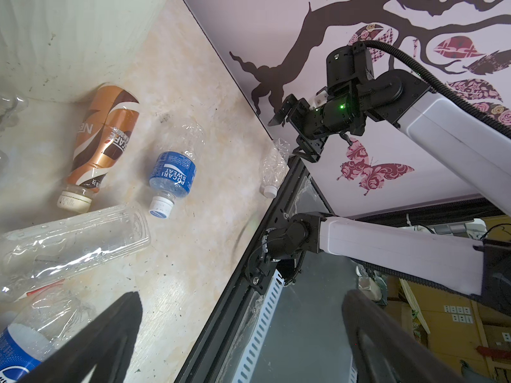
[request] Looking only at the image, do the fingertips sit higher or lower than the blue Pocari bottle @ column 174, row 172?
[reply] lower
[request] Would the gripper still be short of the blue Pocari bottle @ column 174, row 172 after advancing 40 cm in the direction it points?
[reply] nope
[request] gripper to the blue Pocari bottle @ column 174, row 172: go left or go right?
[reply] left
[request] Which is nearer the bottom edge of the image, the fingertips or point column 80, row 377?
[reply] point column 80, row 377
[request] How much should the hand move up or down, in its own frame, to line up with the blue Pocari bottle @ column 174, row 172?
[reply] down 4.3 cm
